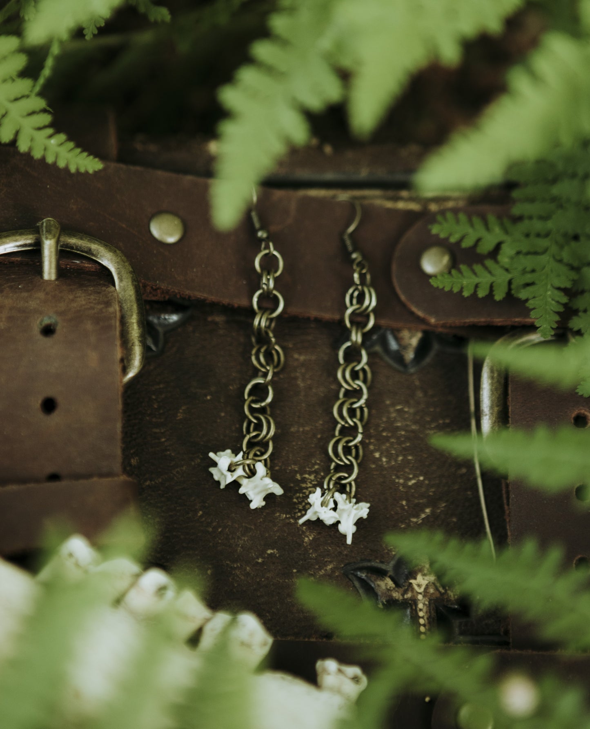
Measure the chainmail chain at pixel (262,356) to the earring at pixel (348,401), straight line. Measure in m. Roughly is fine. Just the number.
0.03
Let me know the depth of the chainmail chain at pixel (262,356). Measure in m. Roughly is fine. Just the number.
0.26
Tell me the distance from the camera to the earring at pixel (348,401). Measure in m. Roughly is fine. Just the number.
0.26
Going by depth from the camera, is the spot at pixel (204,149) the nearer one relative to the spot at pixel (73,395)?
nope
